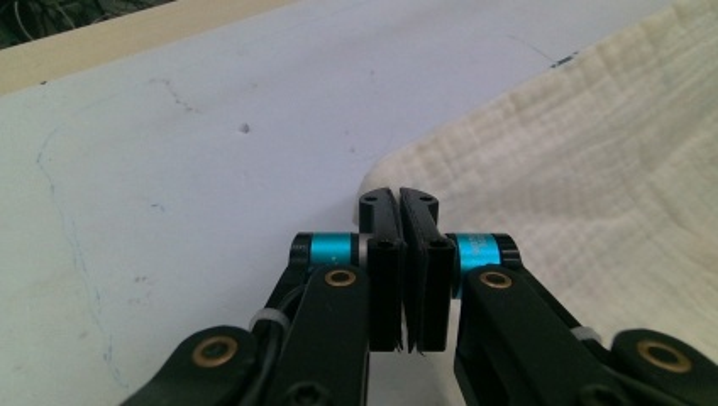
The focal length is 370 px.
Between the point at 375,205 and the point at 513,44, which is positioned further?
the point at 513,44

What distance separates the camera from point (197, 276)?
0.153m

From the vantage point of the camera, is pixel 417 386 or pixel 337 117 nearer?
pixel 417 386

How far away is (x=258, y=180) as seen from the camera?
18.0cm

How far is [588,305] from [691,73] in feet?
0.422

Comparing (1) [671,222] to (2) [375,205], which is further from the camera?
(1) [671,222]

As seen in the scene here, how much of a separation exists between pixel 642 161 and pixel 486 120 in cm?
8.4

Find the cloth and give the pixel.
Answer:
(593,170)

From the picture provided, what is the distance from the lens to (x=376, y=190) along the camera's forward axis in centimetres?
11.9

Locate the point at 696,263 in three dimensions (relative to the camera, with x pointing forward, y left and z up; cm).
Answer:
(16.5, -15.3, -2.7)

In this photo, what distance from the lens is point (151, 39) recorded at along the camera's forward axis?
9.37 inches

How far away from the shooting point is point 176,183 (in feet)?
0.582

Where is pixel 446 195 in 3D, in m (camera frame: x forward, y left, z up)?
(0.166, -0.039, 0.003)

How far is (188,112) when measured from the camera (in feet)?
0.663

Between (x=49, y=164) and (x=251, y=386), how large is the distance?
192 millimetres

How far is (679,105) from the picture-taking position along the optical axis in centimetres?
17.9

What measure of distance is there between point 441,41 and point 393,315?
21.8 centimetres

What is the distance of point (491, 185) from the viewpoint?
0.168 m
